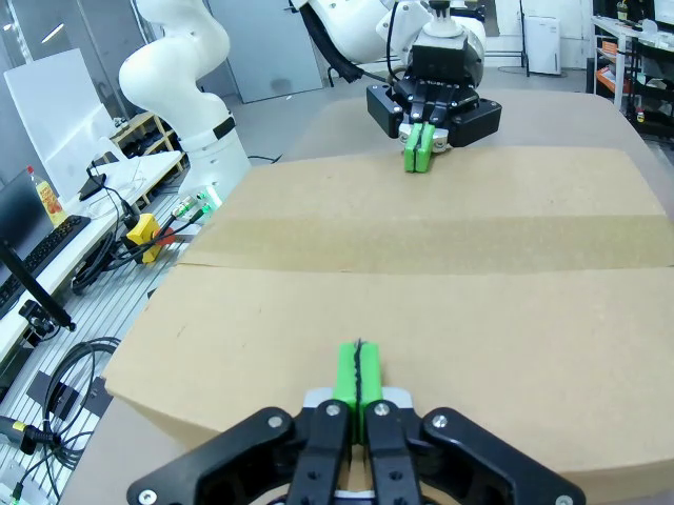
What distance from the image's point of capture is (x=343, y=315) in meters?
0.180

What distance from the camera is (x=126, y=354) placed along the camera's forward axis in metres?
0.193

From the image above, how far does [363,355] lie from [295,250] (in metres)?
0.104

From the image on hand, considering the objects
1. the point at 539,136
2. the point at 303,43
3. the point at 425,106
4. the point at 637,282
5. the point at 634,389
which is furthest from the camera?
the point at 303,43

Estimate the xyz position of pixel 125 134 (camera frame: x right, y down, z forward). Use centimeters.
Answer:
(-154.5, -94.3, 234.3)

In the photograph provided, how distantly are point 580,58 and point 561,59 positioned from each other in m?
0.211

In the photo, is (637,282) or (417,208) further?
(417,208)

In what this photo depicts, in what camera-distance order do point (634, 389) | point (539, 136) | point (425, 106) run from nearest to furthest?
point (634, 389), point (425, 106), point (539, 136)

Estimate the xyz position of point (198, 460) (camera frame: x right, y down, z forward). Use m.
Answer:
(-0.035, 0.050, 0.082)

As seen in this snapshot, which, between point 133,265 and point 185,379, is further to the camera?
point 133,265

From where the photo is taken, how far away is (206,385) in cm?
16.7

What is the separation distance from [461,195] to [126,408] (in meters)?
0.344

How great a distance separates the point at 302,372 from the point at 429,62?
298mm

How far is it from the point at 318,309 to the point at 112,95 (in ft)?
11.818

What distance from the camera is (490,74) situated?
3.054 metres

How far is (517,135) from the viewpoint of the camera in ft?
1.630

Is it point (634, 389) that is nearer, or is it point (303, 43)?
point (634, 389)

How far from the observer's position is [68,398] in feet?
1.610

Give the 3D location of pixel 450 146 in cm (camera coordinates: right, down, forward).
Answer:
(9.6, -9.9, 30.2)

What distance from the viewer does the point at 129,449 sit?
26.8 centimetres

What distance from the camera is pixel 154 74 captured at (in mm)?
508

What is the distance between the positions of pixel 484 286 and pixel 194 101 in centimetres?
60.9

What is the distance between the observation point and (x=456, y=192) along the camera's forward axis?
252mm
